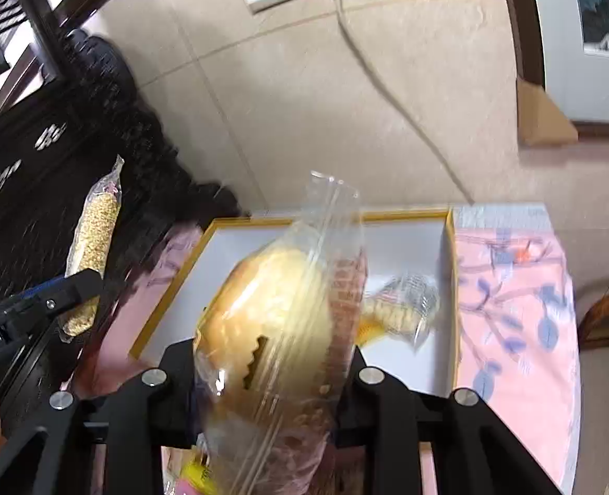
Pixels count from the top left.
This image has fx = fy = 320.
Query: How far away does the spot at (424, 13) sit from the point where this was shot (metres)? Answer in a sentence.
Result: The distance from the camera to the spot at (424, 13) is 0.304 metres.
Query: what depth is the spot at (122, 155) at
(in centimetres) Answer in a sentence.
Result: From the viewpoint of this photo, the spot at (122, 155) is 52.9 centimetres away.
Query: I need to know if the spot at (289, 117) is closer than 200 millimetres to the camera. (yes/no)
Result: no
